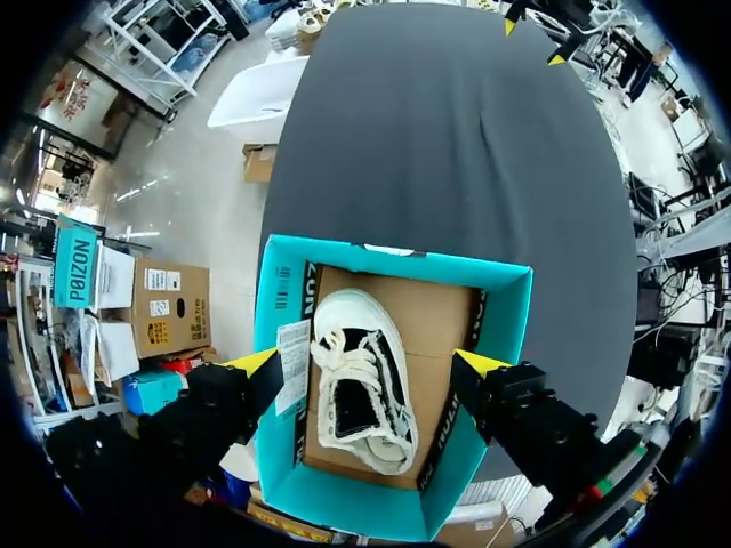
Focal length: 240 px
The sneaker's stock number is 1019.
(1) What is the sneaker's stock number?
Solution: 1019
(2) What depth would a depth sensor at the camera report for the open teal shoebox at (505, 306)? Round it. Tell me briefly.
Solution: Looks like 20 centimeters.
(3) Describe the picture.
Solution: A black and white sneaker lies in an open teal box at the edge of a table with a dark gray cover, with black and yellow grippers on either side and a cluttered workspace around it.
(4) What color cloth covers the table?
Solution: Dark gray
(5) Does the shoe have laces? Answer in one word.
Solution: Yes
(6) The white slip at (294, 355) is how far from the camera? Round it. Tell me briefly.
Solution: 26 centimeters.
